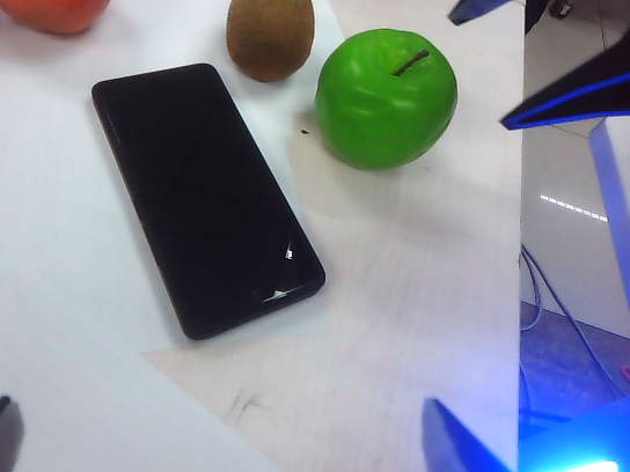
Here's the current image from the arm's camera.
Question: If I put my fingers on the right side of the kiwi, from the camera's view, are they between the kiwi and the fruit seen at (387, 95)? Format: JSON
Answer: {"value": "yes"}

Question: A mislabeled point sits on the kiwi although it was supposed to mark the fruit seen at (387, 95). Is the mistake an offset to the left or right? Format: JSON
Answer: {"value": "left"}

